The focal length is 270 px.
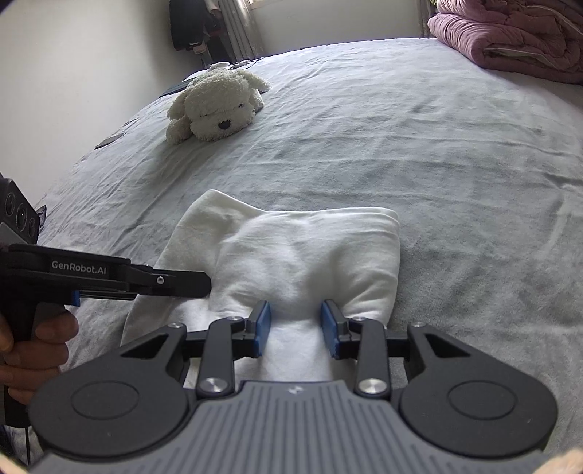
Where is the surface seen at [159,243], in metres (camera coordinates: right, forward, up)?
(-0.145, 0.271, -0.002)

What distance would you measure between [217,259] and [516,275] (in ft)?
0.728

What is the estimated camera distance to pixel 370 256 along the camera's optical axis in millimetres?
165

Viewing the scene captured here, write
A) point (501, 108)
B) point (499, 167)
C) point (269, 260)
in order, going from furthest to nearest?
point (501, 108) > point (499, 167) > point (269, 260)

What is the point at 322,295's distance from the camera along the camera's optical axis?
16.3cm

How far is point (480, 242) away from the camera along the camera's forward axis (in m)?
0.168

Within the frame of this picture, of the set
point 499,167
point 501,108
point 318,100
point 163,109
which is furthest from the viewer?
point 163,109

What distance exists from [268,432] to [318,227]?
159 millimetres

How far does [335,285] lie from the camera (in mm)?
164

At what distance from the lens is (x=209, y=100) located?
0.395 metres

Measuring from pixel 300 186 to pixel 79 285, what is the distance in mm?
217

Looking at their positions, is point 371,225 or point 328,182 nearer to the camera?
point 371,225

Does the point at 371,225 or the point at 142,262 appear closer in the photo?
the point at 371,225

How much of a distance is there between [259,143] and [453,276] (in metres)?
0.309

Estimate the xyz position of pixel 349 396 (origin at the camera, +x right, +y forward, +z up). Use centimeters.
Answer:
(1.3, 5.4, -3.5)

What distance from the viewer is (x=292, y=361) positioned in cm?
12.4

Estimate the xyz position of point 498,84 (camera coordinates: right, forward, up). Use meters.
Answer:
(0.436, 0.374, 0.334)

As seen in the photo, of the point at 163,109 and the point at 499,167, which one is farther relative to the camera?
the point at 163,109

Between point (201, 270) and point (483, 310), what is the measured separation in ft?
0.658

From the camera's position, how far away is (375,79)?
489 millimetres

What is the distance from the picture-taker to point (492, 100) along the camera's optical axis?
12.58 inches

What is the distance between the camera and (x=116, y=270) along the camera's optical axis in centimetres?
12.9

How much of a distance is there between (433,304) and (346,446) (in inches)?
5.28
